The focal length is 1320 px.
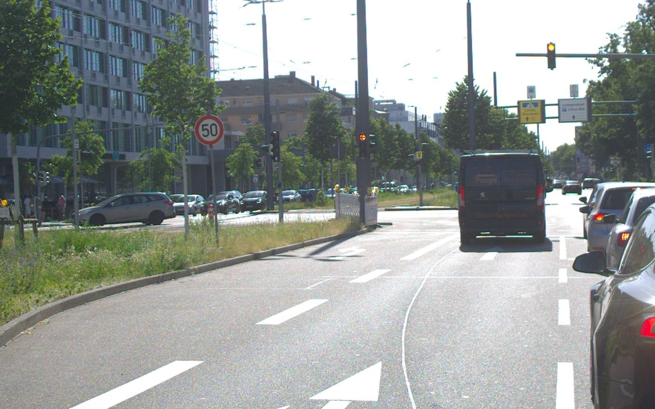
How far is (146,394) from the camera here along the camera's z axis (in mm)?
9640

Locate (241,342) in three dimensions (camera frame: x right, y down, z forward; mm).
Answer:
(-822, 1315, 12684)

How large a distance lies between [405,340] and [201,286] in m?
7.38

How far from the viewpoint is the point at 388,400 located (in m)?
9.35

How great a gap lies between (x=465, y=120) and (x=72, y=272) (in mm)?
61221

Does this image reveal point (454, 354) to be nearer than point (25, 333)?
Yes

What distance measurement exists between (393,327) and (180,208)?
149 ft

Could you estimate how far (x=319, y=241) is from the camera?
31.5m

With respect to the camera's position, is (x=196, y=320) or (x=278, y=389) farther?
(x=196, y=320)

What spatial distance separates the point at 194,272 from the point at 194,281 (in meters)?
0.78

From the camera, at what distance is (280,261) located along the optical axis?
83.7ft

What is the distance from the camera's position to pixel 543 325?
14054mm

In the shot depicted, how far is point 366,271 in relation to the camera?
880 inches

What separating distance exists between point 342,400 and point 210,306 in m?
7.11

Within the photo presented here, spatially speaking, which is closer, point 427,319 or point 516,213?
point 427,319

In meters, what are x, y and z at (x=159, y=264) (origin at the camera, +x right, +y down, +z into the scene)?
(-2.69, 0.95, 21.09)

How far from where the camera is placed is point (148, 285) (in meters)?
19.1

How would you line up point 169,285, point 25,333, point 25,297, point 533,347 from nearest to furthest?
point 533,347
point 25,333
point 25,297
point 169,285

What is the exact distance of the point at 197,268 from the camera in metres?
21.7

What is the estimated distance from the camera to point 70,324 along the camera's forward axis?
14347 mm

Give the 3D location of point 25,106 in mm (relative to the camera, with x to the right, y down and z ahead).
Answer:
(-5204, -1670, 22700)

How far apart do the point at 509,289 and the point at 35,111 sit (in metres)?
9.41

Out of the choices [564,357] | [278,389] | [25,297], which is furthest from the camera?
[25,297]
